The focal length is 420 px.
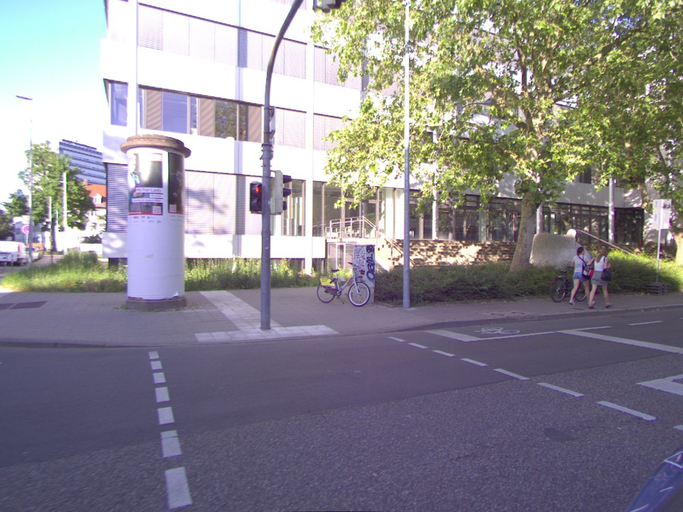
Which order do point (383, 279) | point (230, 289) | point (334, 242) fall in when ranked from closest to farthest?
point (383, 279) → point (230, 289) → point (334, 242)

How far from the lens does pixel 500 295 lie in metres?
12.9

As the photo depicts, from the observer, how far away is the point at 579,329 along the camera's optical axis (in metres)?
8.91

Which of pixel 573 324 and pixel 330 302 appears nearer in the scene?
pixel 573 324

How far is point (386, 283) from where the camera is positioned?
1213 centimetres

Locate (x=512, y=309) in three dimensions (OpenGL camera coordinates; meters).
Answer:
(4.52, -1.37, -11.25)

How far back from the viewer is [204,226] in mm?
21512

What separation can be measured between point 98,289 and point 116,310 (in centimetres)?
394

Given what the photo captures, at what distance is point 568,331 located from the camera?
8.61 metres

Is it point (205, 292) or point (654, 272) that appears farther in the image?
point (654, 272)

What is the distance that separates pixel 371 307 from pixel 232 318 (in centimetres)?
360

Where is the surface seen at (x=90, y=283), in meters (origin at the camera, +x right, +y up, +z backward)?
(-8.10, -0.87, -13.60)

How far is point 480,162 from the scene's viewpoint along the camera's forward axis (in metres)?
14.9

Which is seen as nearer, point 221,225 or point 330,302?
point 330,302

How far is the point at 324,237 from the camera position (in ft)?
79.7

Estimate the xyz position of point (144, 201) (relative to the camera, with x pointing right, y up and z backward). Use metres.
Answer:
(-4.77, 1.27, -10.17)

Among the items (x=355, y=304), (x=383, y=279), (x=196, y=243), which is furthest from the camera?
(x=196, y=243)

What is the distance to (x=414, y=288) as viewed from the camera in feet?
38.6

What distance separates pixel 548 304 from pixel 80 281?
1510cm

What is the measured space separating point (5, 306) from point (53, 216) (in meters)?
76.2

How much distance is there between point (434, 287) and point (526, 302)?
3.05m

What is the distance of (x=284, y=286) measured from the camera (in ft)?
51.3

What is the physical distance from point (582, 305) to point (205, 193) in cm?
1719
